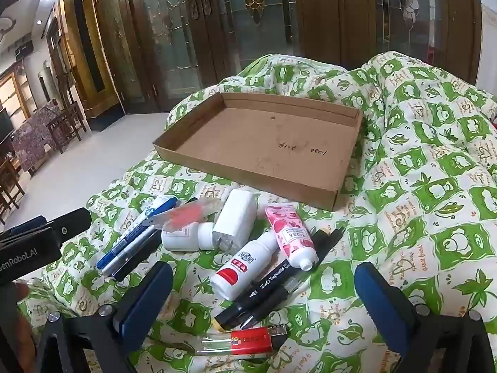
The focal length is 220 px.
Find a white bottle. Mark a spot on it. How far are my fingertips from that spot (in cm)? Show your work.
Where the fingertips would meet: at (266, 259), depth ≈ 12.9 cm
White bottle: at (234, 276), depth ≈ 17.7 cm
Forward = object depth - fingertip depth = 17.7 - 12.9 = 4.8 cm
Right of the fingertips ≈ -2.7 cm
Down from the fingertips ≈ 3.0 cm
Total distance = sqrt(forward^2 + right^2 + down^2) = sqrt(4.8^2 + (-2.7)^2 + 3.0^2) = 6.3 cm
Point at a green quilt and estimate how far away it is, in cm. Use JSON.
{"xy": [436, 203], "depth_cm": 14.8}
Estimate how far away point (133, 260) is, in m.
0.211
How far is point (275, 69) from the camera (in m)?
0.388
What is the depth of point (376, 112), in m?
0.317
